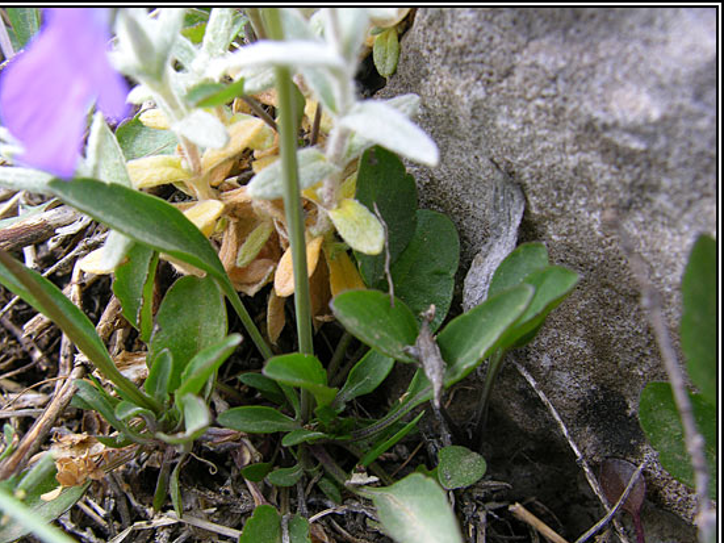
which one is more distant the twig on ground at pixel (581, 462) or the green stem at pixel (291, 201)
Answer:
twig on ground
